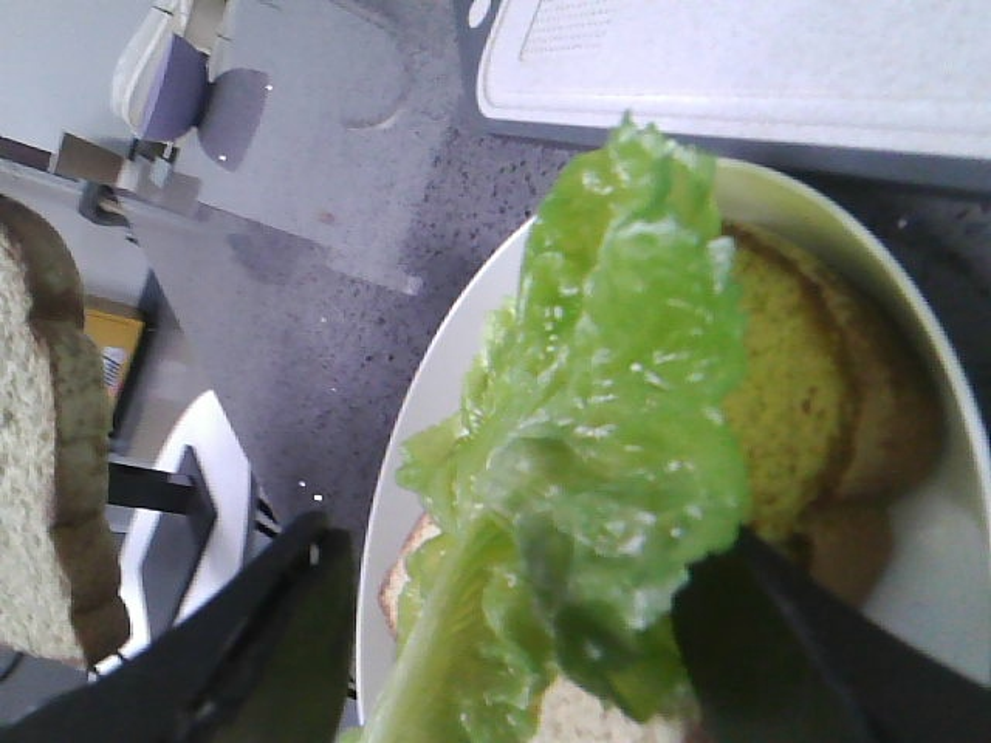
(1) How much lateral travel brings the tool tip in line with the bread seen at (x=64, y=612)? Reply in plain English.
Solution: In the left-right direction, the bread seen at (x=64, y=612) is displaced from the claw by 12.4 centimetres to the left.
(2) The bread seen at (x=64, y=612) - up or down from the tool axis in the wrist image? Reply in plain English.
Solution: Seen from the hand camera, aiming at the bread seen at (x=64, y=612) calls for a shift down.
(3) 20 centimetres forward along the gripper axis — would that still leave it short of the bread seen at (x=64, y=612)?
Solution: Nope
